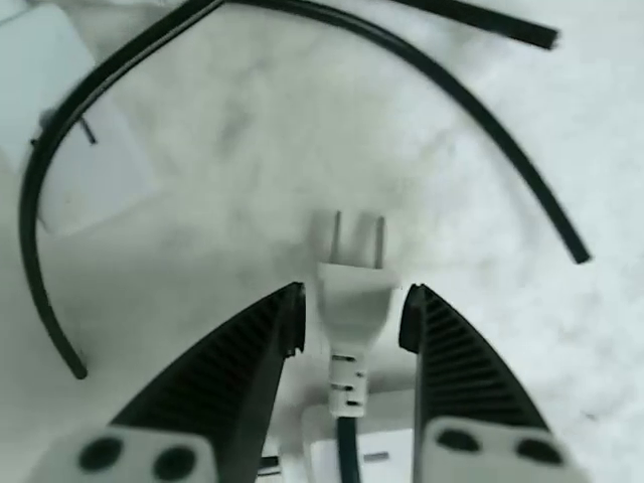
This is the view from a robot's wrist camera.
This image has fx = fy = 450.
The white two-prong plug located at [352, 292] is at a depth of 5.6 in.
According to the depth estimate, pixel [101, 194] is 5.6 in from the camera.
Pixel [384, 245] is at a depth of 6.0 in.
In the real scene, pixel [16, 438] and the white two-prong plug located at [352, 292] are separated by 4.7 in, point to point.
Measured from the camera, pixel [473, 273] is 6.2 in away.
